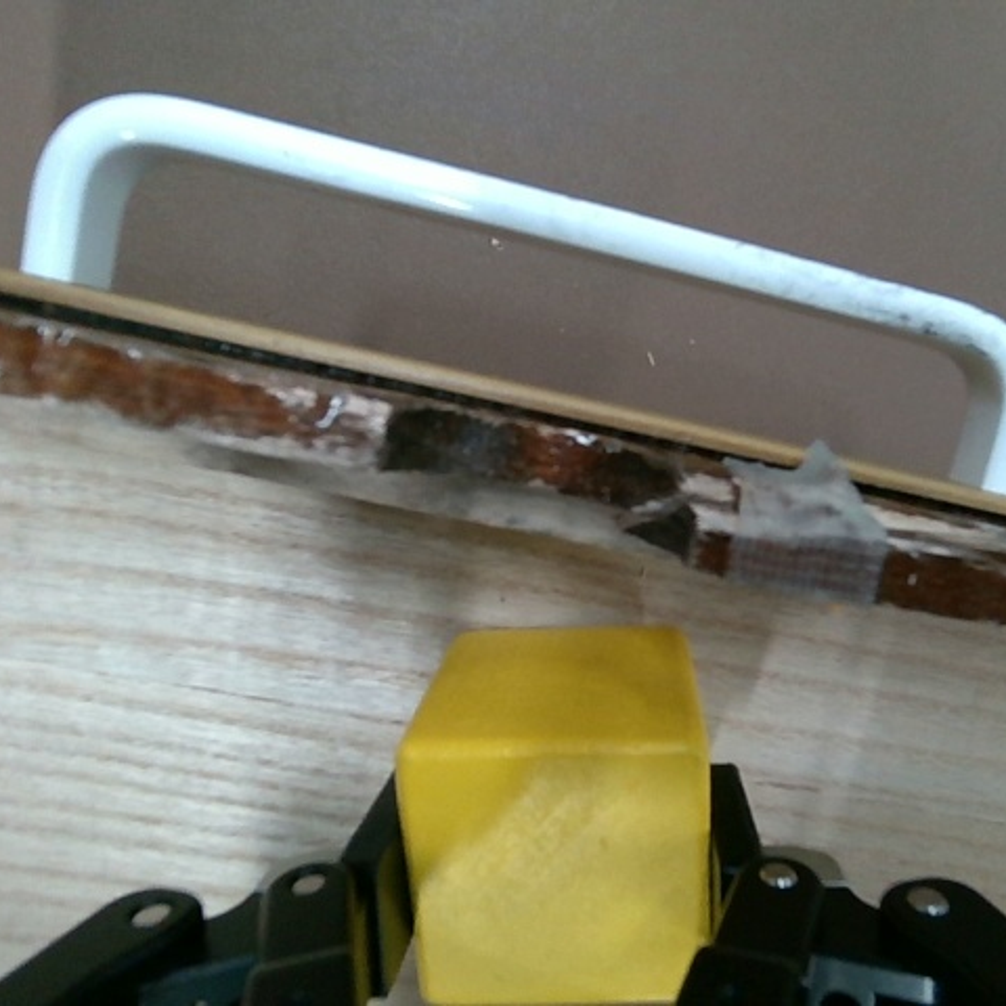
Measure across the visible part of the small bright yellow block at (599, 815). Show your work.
Physical size ≈ 4.9 cm
Edges: (401, 818), (709, 814)
Apparent size = √((709 - 401)² + (818 - 814)²) = 308 px
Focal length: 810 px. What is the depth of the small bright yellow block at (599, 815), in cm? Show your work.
Depth = focal length · physical size / apparent size = 810 · 4.9 / 308 = 12.9 cm
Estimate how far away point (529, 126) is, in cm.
25.0
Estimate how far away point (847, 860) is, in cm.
19.4
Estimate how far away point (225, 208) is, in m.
0.248
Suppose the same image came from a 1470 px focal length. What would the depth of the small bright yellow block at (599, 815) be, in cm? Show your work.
Depth = focal length · physical size / apparent size = 1470 · 4.9 / 308 = 23.4 cm
